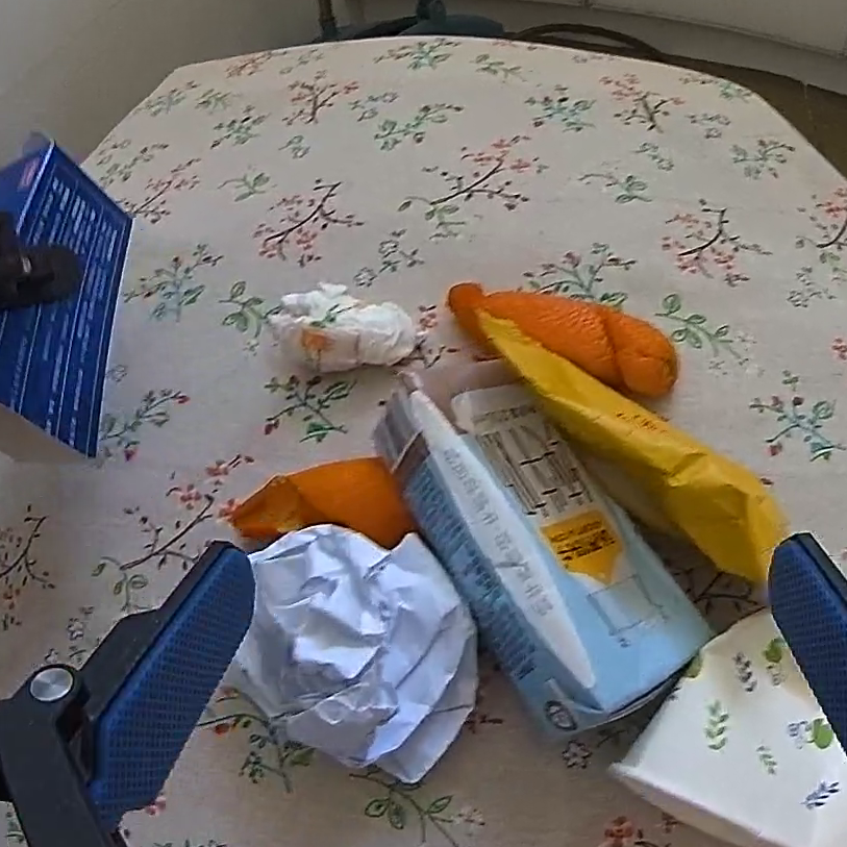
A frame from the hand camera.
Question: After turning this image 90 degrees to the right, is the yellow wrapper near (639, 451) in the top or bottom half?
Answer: bottom

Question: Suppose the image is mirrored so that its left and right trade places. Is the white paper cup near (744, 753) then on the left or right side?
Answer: left

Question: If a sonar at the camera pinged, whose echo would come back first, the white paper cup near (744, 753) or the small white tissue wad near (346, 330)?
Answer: the white paper cup

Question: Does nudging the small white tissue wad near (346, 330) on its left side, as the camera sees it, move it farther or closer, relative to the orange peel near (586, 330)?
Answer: closer

